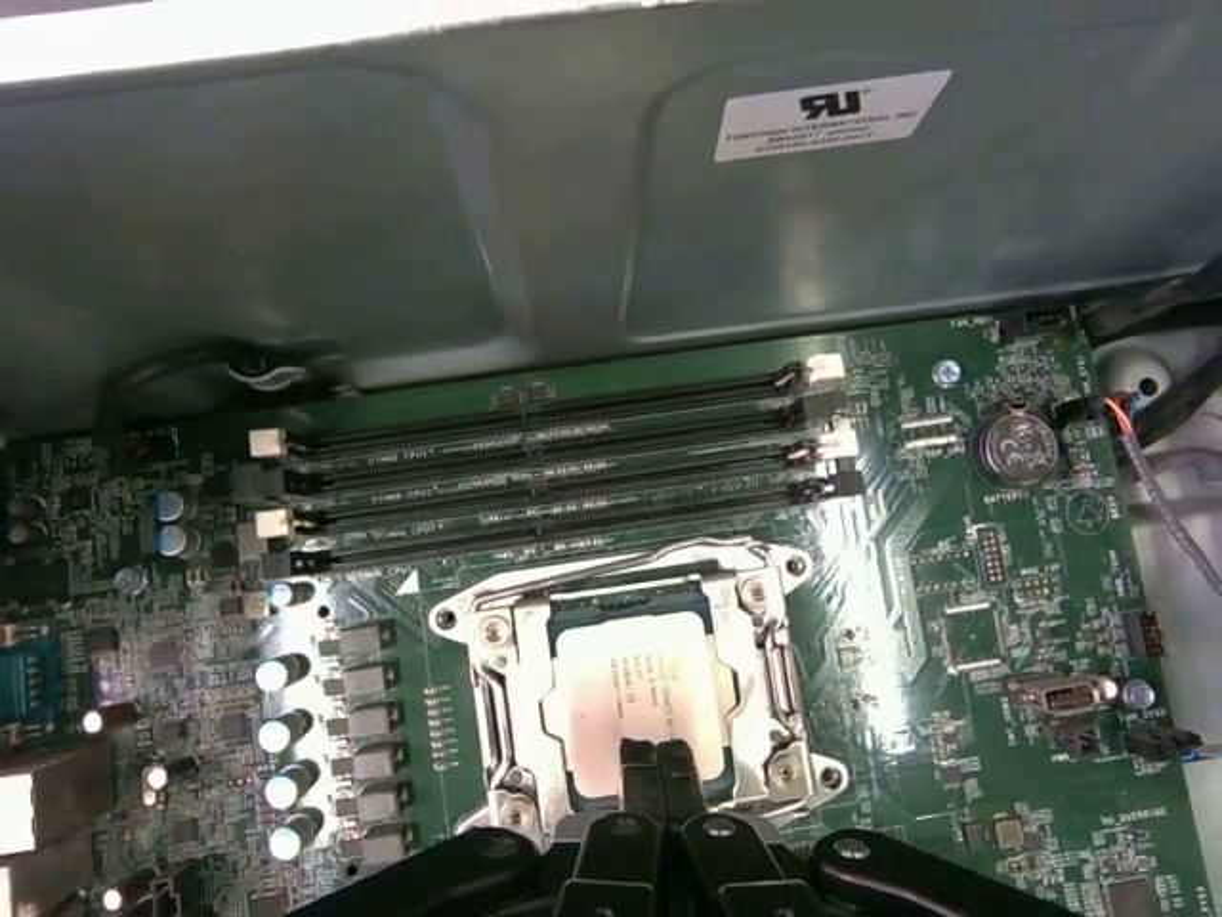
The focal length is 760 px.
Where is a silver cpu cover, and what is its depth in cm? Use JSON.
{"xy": [694, 663], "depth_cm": 19.4}
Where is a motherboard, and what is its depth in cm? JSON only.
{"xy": [340, 631], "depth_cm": 19.2}
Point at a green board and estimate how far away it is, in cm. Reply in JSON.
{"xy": [957, 583], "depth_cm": 20.6}
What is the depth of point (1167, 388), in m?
0.228
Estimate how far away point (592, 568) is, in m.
0.200
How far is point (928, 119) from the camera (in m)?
0.109
